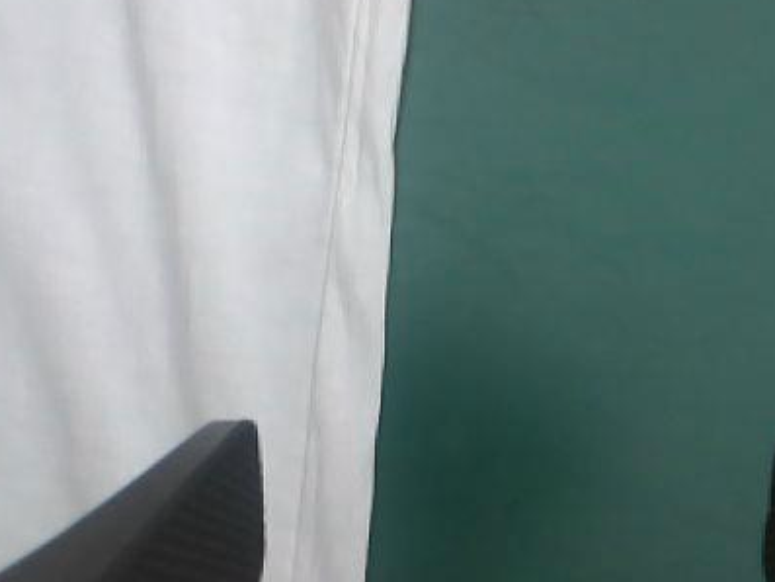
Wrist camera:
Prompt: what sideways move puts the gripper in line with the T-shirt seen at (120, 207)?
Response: Best guess: 10.5 cm to the left.

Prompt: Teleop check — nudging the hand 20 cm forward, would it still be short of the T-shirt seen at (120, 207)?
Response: no

